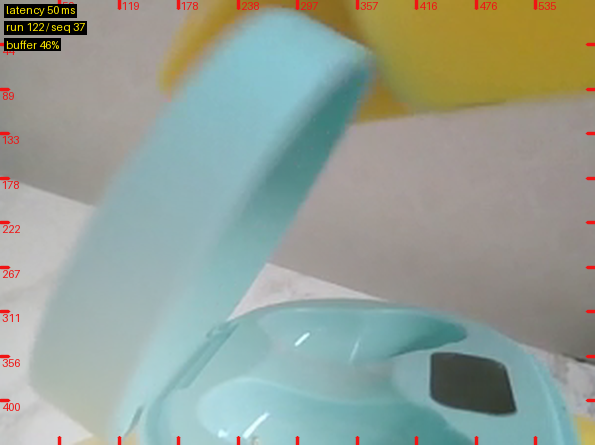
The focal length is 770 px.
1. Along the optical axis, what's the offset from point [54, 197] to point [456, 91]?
roughly -66.9 cm
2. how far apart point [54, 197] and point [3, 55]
roughly 16.0 cm
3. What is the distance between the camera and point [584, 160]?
roughly 64.4 cm
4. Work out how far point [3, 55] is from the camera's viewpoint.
roughly 78.2 cm
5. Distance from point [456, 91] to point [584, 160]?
roughly 61.8 cm
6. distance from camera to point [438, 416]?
roughly 6.7 cm
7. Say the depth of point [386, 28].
roughly 7.1 cm
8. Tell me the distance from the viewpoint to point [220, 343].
roughly 8.4 cm
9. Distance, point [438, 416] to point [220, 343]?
roughly 2.7 cm
